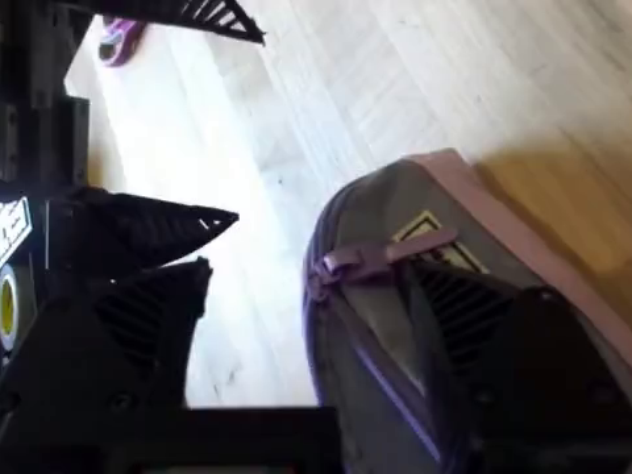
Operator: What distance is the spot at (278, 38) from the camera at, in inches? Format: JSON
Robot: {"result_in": 14.0}
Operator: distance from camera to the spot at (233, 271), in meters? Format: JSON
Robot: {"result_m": 0.389}
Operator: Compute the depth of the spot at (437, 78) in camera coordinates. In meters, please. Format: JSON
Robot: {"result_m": 0.269}
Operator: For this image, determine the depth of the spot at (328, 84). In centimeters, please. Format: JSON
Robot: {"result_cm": 32.4}
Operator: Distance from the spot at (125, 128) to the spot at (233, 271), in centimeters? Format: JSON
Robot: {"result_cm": 24.0}
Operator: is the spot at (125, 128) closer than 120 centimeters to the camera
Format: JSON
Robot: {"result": true}
